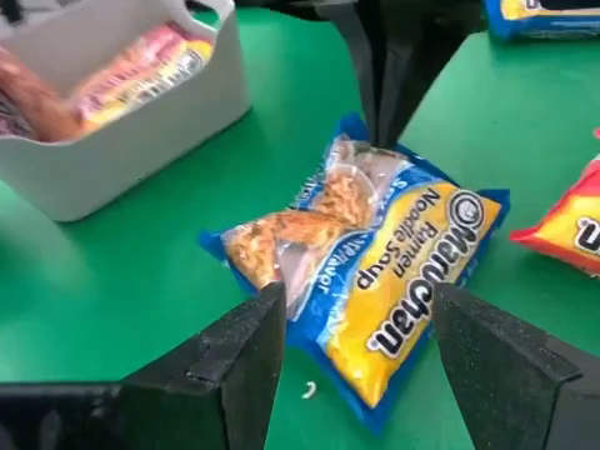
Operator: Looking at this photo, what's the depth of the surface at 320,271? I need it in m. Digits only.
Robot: 0.183
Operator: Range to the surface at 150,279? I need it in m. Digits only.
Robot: 0.248
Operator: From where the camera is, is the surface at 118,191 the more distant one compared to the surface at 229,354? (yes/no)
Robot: yes
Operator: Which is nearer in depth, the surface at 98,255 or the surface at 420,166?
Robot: surface at 420,166
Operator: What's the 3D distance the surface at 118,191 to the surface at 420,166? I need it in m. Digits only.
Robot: 0.206
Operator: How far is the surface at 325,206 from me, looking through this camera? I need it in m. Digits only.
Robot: 0.213
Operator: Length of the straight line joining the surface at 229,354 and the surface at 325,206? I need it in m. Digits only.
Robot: 0.151
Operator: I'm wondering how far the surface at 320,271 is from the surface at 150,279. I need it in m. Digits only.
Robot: 0.119
